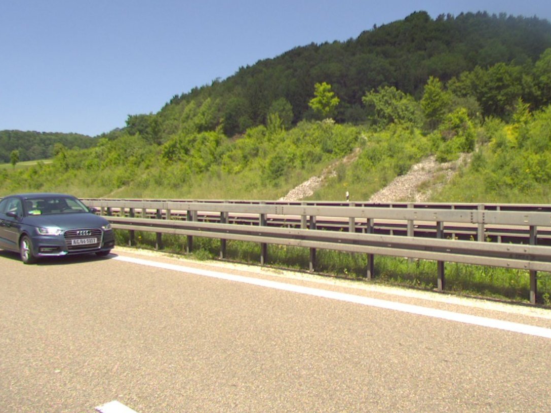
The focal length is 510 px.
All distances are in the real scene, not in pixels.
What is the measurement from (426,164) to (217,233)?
31.1 meters

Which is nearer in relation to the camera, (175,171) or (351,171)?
(351,171)

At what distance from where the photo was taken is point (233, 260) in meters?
11.0

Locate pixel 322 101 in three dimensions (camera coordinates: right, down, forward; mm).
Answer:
(5096, -11001, 53858)

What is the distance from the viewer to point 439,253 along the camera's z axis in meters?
6.94

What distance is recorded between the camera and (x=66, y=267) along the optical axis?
10.1 metres

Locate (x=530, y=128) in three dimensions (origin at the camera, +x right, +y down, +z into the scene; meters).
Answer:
(17.78, -5.25, 33.61)

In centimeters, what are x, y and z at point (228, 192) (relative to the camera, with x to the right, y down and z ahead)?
(-434, -128, 4787)

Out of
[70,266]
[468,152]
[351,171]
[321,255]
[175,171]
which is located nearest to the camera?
[321,255]

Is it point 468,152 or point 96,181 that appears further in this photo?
point 96,181

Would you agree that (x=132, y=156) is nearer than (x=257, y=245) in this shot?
No

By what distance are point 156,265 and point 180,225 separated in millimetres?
1632

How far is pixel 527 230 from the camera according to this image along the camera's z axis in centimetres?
784

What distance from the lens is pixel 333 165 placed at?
45841 millimetres

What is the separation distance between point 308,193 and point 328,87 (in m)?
17.0

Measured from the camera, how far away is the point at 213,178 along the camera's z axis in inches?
2138

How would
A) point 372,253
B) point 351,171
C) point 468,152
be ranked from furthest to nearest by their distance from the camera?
1. point 351,171
2. point 468,152
3. point 372,253

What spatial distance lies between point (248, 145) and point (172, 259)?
45077mm

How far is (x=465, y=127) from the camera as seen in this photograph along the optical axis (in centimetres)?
3956

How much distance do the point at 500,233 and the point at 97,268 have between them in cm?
727

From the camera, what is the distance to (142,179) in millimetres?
66074

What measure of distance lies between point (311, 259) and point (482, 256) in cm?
382

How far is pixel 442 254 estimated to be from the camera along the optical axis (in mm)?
6897
